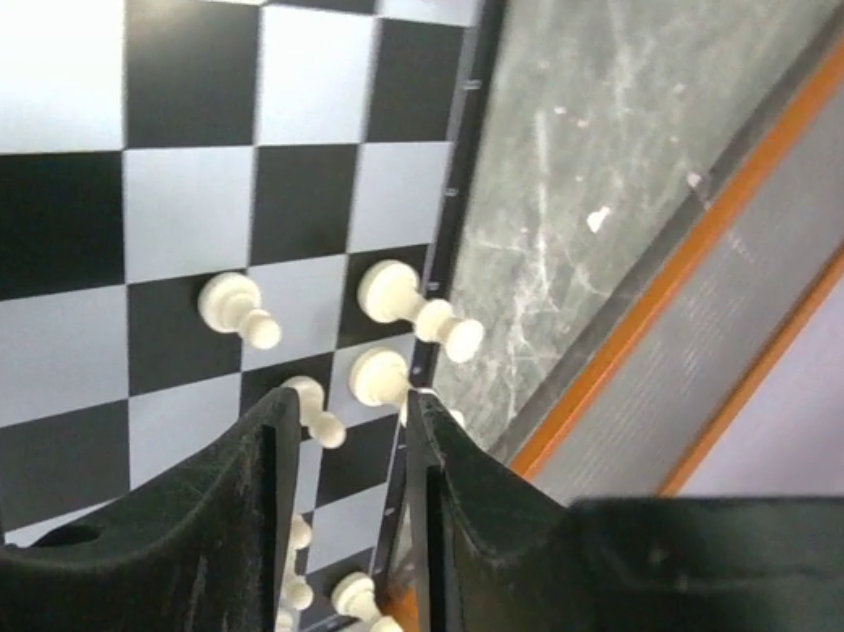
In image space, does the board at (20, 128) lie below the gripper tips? no
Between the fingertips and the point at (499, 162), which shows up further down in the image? the fingertips
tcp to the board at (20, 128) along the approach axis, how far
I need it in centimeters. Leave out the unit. 3.4
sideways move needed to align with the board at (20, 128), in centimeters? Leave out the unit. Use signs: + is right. -6.5
